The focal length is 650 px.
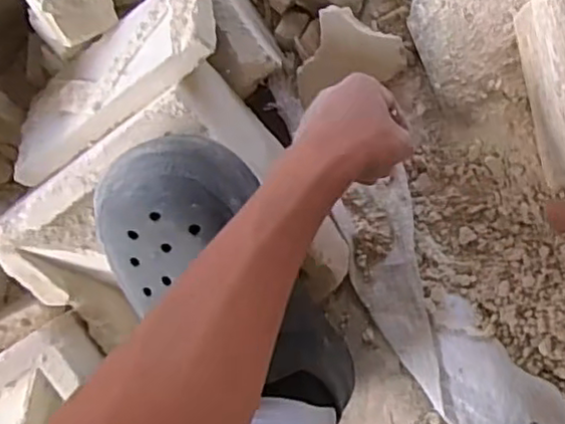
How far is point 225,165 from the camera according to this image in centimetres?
44.8

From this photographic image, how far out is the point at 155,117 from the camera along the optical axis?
1.569 ft

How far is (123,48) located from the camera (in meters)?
0.529

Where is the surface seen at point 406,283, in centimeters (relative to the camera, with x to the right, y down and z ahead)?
(10.9, 6.3, 56.0)

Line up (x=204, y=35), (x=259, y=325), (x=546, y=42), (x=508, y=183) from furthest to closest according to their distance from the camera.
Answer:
1. (x=508, y=183)
2. (x=204, y=35)
3. (x=546, y=42)
4. (x=259, y=325)

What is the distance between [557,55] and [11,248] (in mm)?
422

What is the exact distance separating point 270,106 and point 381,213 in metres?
0.140

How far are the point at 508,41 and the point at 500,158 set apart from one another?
0.097m

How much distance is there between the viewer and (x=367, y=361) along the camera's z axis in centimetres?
58.3

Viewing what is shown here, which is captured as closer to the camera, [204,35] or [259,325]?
[259,325]

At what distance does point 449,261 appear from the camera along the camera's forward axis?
56.0 cm

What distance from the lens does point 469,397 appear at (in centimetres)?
53.9

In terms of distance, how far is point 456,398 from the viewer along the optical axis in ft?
1.774

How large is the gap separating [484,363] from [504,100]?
22.4 centimetres

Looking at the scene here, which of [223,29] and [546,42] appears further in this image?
[223,29]

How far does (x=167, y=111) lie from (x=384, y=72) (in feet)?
0.613

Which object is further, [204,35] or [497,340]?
[497,340]

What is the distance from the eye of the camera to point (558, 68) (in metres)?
0.396

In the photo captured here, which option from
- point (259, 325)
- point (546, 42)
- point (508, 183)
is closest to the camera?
point (259, 325)

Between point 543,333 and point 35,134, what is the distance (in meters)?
0.453

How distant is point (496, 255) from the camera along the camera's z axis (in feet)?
1.790

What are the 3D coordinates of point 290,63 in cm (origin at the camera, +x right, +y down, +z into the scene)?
(0.9, -13.6, 59.8)

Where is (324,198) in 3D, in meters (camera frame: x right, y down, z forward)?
(0.026, -0.008, 0.382)
